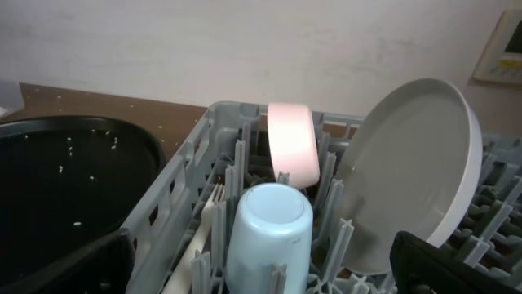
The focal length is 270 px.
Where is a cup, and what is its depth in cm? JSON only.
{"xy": [269, 238], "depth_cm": 18.3}
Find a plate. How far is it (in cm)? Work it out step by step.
Pixel: (416, 172)
Endpoints: (359, 273), (453, 86)
Size in the image = sqrt((453 - 359)**2 + (273 - 86)**2) = 209 px
Real size ~ 17.3 cm
Depth = focal length * real size / size in the image = 270 * 17.3 / 209 = 22.3 cm
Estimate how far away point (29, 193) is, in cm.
33.8
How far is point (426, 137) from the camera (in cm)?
23.5
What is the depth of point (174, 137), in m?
0.500
